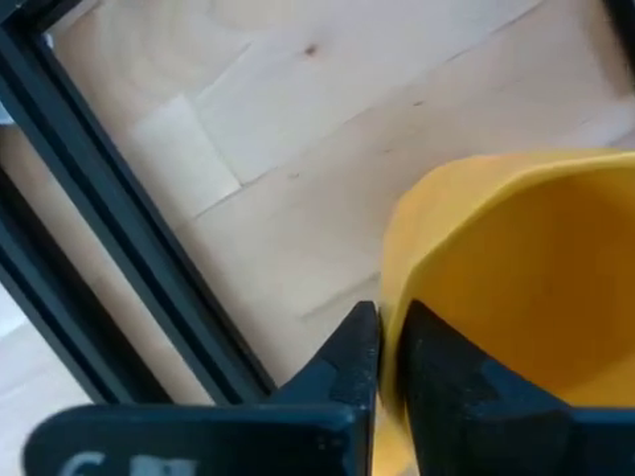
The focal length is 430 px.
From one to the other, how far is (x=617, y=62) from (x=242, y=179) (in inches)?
6.16

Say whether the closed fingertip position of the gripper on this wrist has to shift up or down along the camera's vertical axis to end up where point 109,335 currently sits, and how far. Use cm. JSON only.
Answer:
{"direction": "down", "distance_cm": 2.7}

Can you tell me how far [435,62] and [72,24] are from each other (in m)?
0.15

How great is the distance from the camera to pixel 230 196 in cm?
19.5

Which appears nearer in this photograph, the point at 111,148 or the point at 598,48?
the point at 598,48

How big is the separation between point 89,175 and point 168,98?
48 millimetres

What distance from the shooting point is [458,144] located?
17.2 centimetres

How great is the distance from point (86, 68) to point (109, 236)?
2.90 inches

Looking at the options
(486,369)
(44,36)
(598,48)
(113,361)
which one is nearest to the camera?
(486,369)

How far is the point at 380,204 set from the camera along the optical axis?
0.18 meters

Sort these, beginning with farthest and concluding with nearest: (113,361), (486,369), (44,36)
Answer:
(113,361) → (44,36) → (486,369)

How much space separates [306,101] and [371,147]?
0.03 metres

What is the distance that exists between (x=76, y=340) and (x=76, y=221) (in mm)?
56

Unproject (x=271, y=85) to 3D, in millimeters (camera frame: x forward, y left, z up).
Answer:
(180, 19, 63)

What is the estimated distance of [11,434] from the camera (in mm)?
244

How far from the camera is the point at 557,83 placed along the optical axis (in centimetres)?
16.0

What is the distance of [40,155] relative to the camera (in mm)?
187

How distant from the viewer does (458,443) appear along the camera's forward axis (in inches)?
2.37

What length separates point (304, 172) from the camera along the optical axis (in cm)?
18.6

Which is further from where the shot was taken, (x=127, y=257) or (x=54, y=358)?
(x=54, y=358)

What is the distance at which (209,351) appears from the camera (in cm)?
19.9

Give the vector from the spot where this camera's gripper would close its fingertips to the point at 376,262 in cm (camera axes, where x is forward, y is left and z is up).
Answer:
(8.2, -0.9, 0.9)

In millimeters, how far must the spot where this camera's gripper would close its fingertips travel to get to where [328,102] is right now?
103

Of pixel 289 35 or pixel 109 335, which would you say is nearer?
pixel 289 35

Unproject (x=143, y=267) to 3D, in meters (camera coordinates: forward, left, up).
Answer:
(0.196, 0.077, -0.013)

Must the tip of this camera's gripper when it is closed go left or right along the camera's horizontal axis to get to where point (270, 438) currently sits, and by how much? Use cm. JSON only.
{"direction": "left", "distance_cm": 2.1}

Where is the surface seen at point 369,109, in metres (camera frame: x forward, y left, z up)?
(0.175, -0.022, 0.053)
